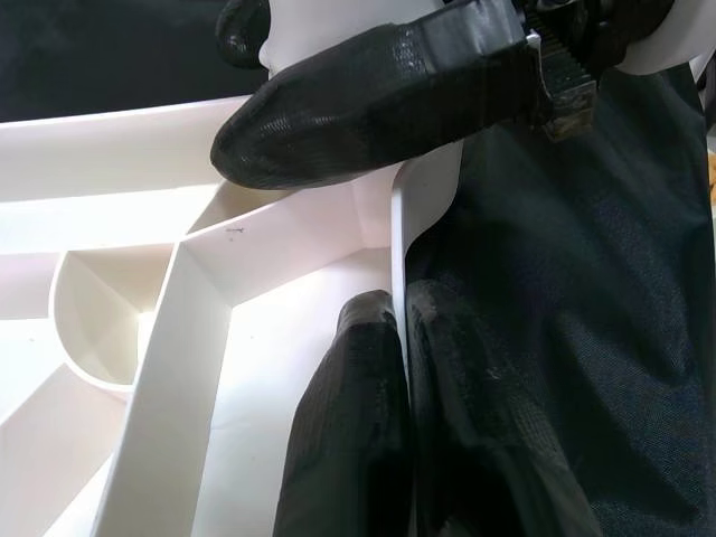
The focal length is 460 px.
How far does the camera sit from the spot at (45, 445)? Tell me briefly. 12.9 cm or so.
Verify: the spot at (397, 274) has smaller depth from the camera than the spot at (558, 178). yes
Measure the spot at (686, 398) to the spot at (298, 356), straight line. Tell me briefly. roughly 11.5 cm
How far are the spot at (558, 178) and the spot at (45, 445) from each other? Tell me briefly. ~19.7 cm
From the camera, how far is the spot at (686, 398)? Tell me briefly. Estimated at 12.9 cm.
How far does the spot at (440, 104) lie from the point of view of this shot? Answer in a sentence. I'd say 8.8 cm.
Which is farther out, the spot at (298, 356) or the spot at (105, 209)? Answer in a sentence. The farther one is the spot at (105, 209).
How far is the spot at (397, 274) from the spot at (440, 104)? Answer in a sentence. That's roughly 3.5 cm.
